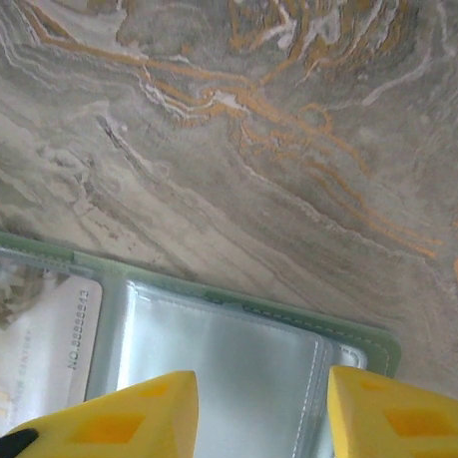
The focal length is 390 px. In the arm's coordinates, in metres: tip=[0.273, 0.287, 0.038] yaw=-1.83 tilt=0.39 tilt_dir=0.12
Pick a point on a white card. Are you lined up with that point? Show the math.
White card: at (28, 349)
Spot straight below the gripper: (274, 351)
Offset right in the image ≈ -0.076 m
Offset up in the image ≈ 0.001 m
Image right, in the arm's axes = (cos(yaw), sin(yaw)) = (cos(-1.83), sin(-1.83)) = (-0.256, -0.967)
Image up, in the arm's axes = (-sin(yaw), cos(yaw)) = (0.967, -0.256)
Move = offset right * image right + offset up * image up = -0.076 * (-0.256, -0.967) + 0.001 * (0.967, -0.256) = (0.020, 0.073) m
New position = tip + move = (0.273, 0.287) + (0.020, 0.073) = (0.293, 0.360) m
Length of the move = sqrt(0.020^2 + 0.073^2) = 0.076 m
Lined up (within 0.02 m)? 0.076 >= 0.02, so no
